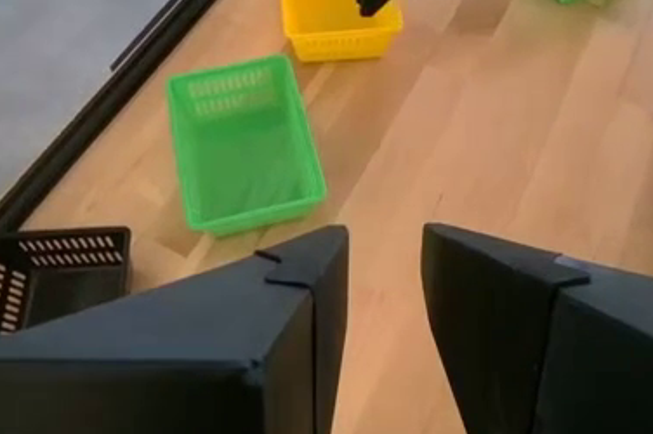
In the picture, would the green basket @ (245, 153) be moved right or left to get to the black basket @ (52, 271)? Left
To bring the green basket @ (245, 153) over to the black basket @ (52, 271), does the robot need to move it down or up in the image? Down
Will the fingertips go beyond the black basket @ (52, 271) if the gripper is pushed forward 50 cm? Yes
